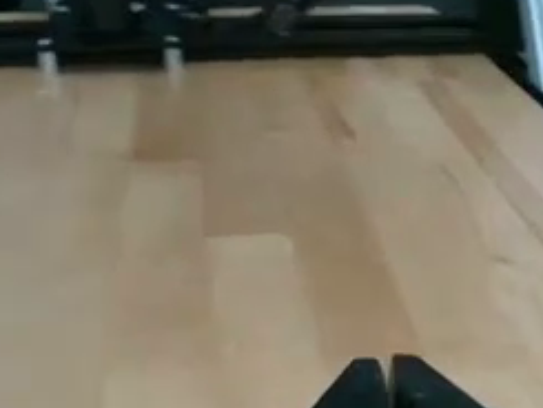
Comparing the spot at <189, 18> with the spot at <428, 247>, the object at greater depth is the spot at <189, 18>.
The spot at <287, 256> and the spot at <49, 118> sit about 25 cm from each other.
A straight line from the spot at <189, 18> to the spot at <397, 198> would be 32 cm long.
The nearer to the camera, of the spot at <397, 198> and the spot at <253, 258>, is the spot at <253, 258>.
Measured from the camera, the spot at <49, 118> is 55 cm away.
